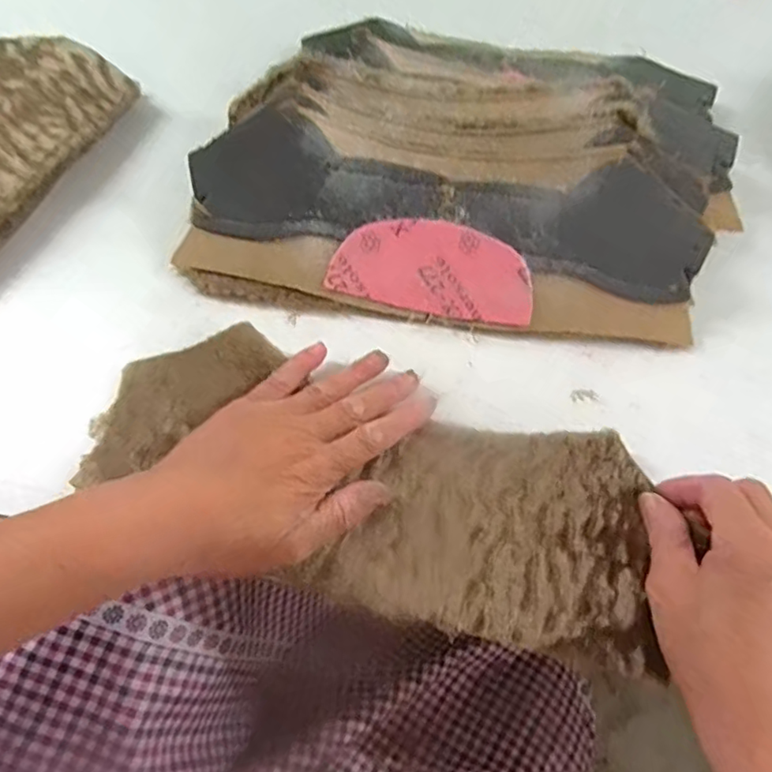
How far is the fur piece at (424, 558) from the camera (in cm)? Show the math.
Edge pixels: (71, 479), (661, 655)
True size ≈ 35.3 cm
Size in pixels = sqrt((661 - 71)^2 + (655 - 479)^2) = 616 px
Focal length ≈ 580 px
Depth = focal length * true size / size in pixels = 580 * 35.3 / 616 = 33.2 cm
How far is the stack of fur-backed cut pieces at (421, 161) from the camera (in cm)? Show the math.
Edge pixels: (195, 150), (739, 229)
True size ≈ 40.0 cm
Size in pixels = sqrt((739 - 195)^2 + (229 - 150)^2) = 550 px
Depth = focal length * true size / size in pixels = 580 * 40.0 / 550 = 42.2 cm
